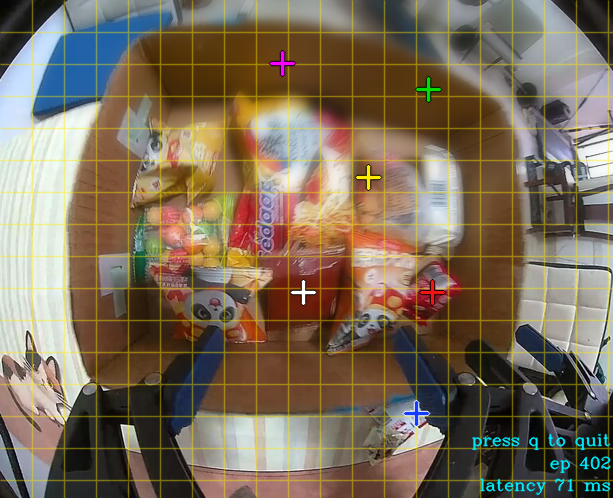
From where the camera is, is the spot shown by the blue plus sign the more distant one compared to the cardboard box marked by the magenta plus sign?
yep
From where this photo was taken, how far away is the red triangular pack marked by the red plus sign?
21.2 cm
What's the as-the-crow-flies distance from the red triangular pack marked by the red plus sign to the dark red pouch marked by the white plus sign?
12.4 cm
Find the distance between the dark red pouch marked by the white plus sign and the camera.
19.0 cm
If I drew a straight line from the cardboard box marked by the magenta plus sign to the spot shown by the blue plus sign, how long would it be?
41.3 cm
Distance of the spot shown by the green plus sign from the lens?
16.9 cm
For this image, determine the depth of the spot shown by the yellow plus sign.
21.3 cm
